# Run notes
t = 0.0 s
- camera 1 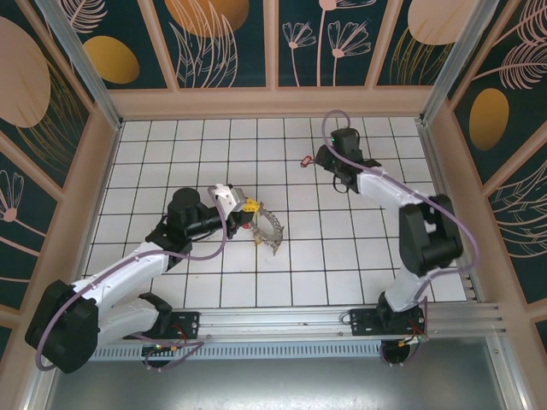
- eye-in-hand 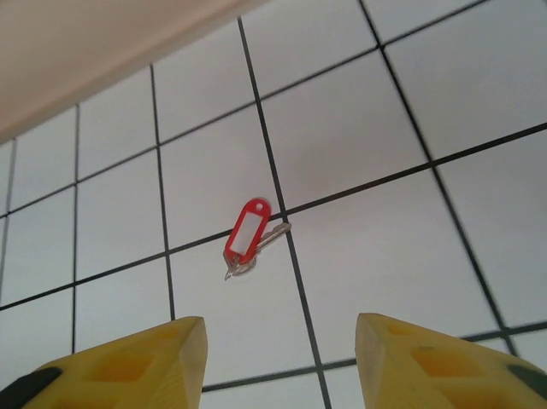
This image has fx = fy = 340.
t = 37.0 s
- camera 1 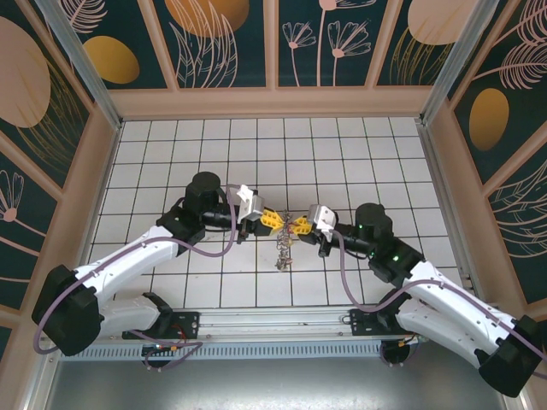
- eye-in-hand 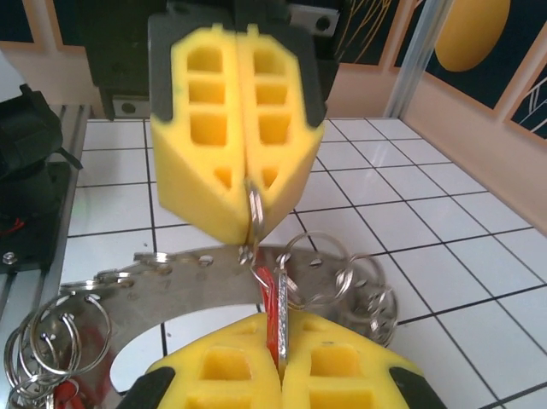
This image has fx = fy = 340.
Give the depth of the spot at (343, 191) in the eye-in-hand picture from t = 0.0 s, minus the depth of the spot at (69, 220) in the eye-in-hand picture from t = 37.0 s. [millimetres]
-198 millimeters
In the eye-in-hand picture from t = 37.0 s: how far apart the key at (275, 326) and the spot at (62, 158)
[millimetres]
about 551 millimeters
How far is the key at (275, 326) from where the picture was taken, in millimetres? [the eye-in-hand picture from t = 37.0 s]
about 75 millimeters
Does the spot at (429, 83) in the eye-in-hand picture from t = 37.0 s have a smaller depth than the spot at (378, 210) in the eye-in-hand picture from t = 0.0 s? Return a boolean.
false
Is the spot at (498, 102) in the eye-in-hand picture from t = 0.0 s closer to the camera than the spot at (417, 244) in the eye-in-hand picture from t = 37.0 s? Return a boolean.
true
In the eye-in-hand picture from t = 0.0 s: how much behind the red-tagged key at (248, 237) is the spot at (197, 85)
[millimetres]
about 65 millimeters
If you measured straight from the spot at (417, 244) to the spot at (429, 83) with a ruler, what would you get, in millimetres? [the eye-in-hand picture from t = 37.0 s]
about 496 millimeters
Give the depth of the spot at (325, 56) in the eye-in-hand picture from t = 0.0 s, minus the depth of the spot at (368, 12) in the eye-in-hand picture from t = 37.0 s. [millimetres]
-453 millimeters
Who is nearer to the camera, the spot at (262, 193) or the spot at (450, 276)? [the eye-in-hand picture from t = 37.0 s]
the spot at (262, 193)
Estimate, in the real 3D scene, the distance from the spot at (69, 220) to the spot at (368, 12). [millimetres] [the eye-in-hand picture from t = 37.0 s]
about 695 millimeters
